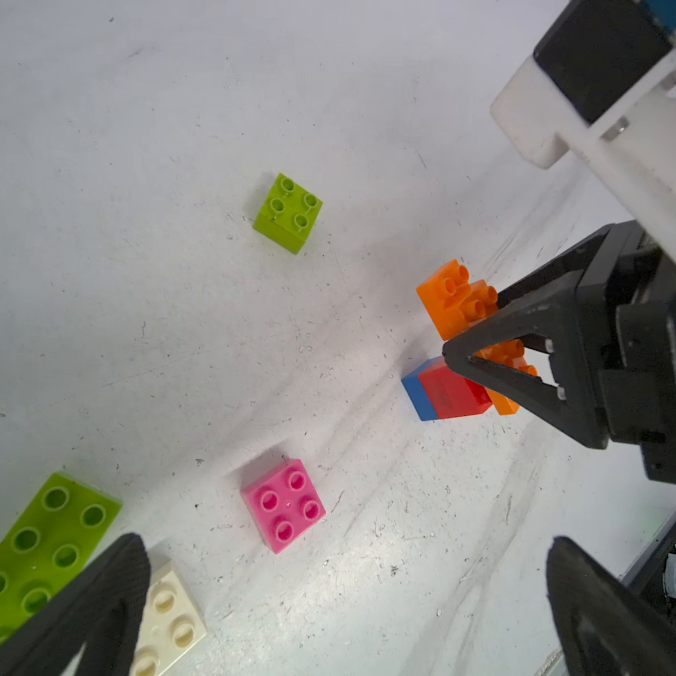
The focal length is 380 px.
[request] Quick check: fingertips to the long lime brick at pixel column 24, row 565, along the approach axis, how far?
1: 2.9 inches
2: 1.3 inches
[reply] 2
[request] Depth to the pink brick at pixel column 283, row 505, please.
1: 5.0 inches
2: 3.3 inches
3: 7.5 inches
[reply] 3
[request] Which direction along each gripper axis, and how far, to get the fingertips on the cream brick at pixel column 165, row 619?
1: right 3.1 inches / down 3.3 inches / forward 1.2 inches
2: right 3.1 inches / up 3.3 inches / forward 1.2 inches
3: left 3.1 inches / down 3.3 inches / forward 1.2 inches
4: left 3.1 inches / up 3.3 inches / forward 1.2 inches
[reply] 3
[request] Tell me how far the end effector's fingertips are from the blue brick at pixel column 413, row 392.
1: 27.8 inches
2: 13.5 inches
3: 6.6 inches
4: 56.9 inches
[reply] 3
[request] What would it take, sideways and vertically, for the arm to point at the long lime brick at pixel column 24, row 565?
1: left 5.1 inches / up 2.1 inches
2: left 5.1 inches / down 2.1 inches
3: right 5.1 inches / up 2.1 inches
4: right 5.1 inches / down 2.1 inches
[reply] 2
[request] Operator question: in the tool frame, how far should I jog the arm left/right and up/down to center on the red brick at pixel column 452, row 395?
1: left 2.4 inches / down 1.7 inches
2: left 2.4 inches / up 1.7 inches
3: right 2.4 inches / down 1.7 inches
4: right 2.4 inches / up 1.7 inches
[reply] 3
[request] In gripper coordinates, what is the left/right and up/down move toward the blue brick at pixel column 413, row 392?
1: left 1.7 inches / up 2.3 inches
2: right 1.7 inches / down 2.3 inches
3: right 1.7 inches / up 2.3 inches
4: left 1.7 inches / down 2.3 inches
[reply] 2
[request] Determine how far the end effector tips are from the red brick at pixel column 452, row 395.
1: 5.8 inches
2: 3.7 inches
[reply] 1
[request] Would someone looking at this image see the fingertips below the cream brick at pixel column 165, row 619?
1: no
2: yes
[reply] 1
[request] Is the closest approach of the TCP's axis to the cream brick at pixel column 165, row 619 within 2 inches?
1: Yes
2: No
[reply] 2
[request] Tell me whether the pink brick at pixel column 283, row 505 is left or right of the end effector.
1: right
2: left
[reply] 2
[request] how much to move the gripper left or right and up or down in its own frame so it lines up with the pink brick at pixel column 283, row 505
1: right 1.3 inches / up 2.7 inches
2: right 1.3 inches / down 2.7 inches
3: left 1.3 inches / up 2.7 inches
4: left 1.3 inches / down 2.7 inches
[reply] 4
